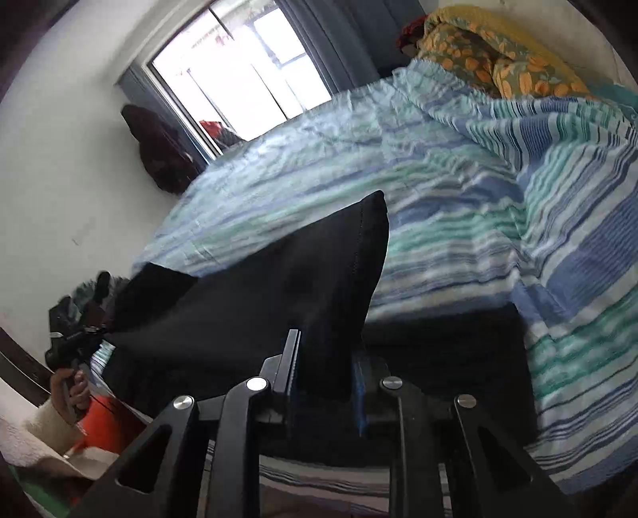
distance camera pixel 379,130 650mm
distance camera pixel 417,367 213mm
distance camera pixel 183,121 2240mm
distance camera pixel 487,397 153mm
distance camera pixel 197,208 1026mm
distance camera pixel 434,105 500mm
